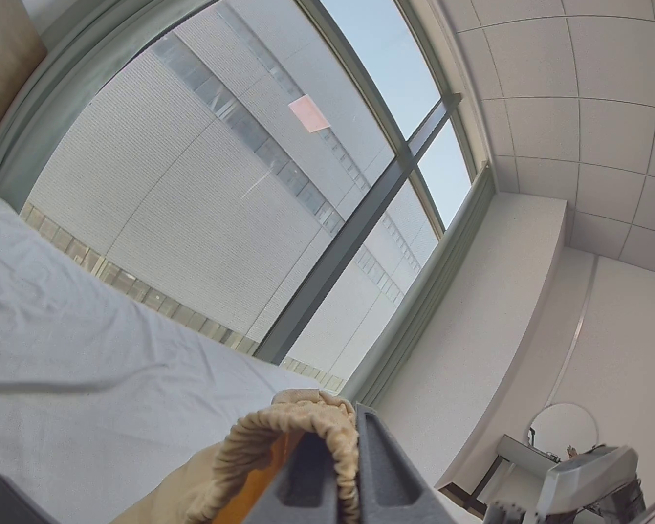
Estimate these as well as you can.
Estimate the distance that separates the point at (534, 210) and the point at (450, 270). [m]
Roughly 1.15 metres
the depth at the point at (419, 69), in m?
Roughly 1.70 metres
The point at (484, 430) — depth, in m?
Roughly 1.82 metres
In three-dimensional space, how far apart are the point at (419, 69) and the point at (496, 158), in m?
Roughly 1.16 metres
camera to the point at (399, 388) distance pls
[m]
Roughly 1.88 metres
